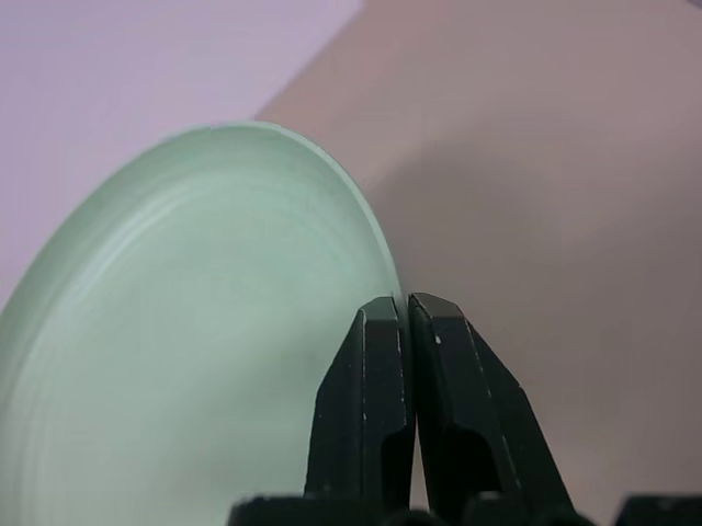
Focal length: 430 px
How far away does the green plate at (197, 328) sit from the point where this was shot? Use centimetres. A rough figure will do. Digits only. 16
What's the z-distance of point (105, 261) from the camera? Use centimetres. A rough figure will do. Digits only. 20
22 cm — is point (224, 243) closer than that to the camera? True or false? True.
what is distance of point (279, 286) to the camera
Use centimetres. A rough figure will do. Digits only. 14
